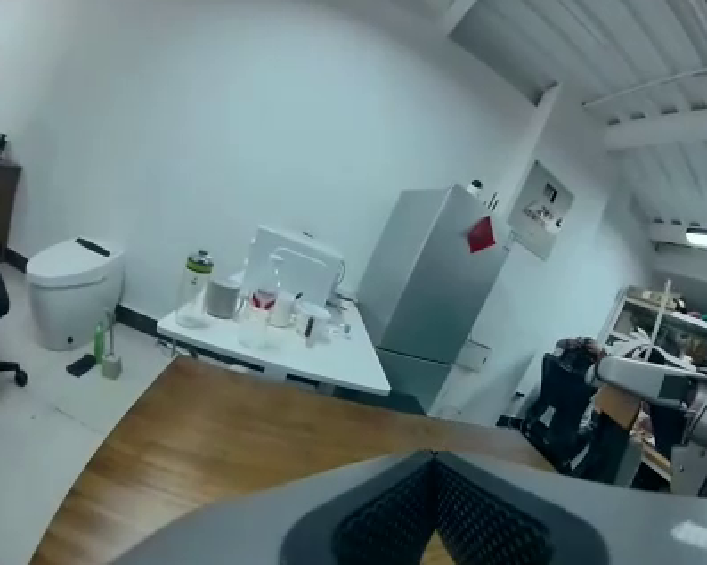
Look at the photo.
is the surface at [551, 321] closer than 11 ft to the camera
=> Yes.
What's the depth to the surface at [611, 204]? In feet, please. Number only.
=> 5.9
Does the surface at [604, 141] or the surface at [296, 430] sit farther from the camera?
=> surface at [604, 141]
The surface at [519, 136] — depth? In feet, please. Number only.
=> 5.4
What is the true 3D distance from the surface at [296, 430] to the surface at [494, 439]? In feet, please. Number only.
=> 1.9
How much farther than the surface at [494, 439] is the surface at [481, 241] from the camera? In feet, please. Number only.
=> 2.0
